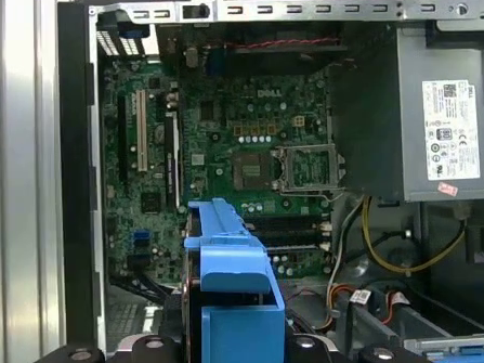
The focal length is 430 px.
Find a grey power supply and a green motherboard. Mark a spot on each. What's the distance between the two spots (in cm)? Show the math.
Grey power supply: pixel (446, 124), depth ≈ 33.4 cm
Green motherboard: pixel (230, 133), depth ≈ 46.9 cm
Offset across the image ≈ 15.9 cm
Depth offset = 46.9 - 33.4 = 13.5 cm
Straight-line distance = √(offset across the image² + depth offset²) = √(15.9² + 13.5²) = 20.9 cm
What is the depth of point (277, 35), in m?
0.329
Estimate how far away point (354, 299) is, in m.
0.404
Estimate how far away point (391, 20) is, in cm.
32.2
